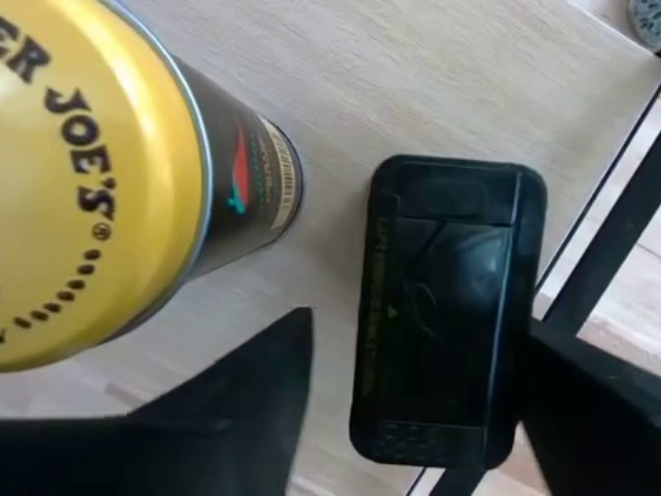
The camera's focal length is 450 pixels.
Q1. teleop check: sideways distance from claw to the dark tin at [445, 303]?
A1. About 0.4 cm to the right, I think.

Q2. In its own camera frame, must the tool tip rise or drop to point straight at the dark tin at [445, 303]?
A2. Shift up.

